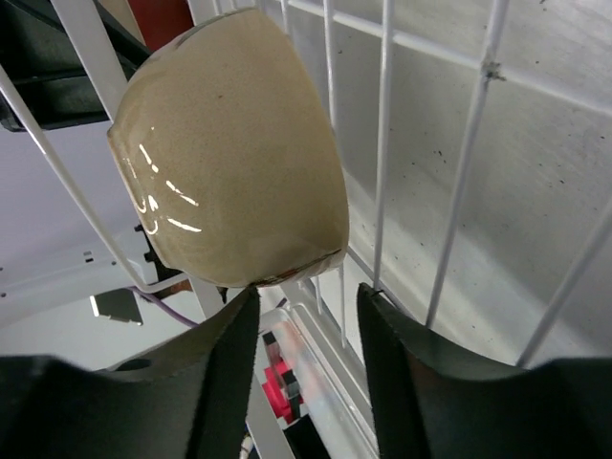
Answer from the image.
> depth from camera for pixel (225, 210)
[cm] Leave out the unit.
10.2
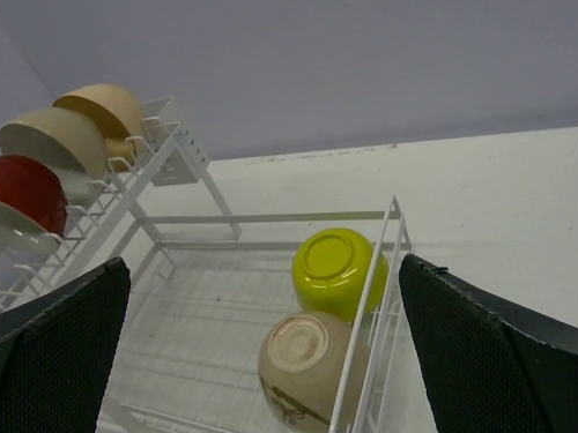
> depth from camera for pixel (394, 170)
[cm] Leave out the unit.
72.0
